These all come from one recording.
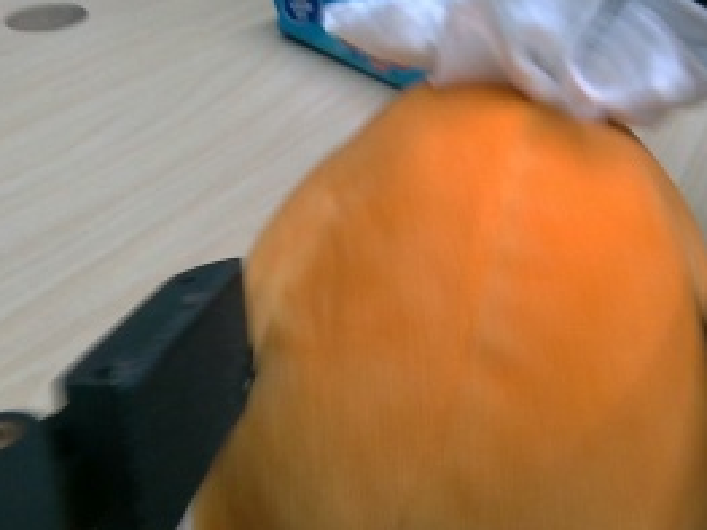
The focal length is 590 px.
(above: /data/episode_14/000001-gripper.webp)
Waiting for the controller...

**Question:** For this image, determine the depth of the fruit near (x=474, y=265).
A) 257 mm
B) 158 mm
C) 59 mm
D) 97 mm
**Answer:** D

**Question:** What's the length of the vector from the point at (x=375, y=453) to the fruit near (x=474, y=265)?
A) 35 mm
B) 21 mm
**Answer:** A

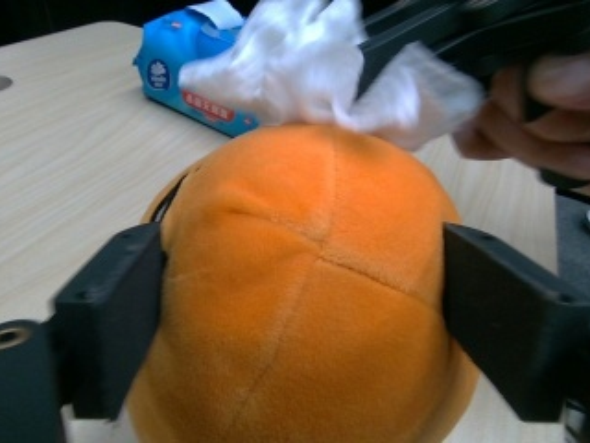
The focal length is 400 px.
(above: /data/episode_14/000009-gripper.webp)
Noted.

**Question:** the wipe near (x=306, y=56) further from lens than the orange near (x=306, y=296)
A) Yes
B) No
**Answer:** A

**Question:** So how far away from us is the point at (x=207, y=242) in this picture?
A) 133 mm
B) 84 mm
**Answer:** B

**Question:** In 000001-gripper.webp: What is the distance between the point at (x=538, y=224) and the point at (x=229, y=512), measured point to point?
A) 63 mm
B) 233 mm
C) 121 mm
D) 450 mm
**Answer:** A

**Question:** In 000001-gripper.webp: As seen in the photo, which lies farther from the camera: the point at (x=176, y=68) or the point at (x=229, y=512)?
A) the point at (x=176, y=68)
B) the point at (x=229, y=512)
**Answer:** A

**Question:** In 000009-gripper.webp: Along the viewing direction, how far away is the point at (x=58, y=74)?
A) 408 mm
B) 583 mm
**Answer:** A

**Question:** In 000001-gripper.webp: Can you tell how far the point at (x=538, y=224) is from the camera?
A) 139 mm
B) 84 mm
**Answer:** B

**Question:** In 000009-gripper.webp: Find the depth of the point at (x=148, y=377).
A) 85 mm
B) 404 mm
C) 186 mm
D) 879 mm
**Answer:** A

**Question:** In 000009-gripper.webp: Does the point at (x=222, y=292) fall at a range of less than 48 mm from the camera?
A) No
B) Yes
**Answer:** A

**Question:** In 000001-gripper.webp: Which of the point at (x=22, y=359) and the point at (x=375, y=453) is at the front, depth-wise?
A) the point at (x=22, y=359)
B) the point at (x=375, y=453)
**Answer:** B

